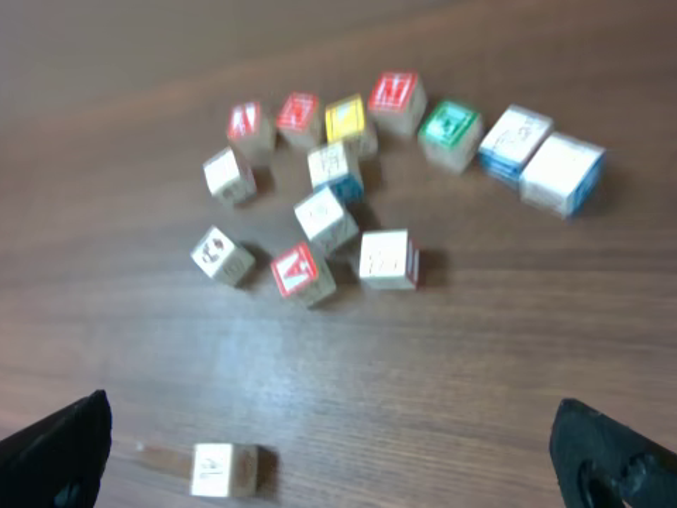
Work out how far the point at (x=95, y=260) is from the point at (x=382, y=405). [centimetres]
32.7 centimetres
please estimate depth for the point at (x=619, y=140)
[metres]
0.279 metres
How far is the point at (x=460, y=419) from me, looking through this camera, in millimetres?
259 millimetres
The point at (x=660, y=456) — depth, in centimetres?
6.9 centimetres
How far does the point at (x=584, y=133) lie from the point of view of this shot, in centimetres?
29.0 centimetres
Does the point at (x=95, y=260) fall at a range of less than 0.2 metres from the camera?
No
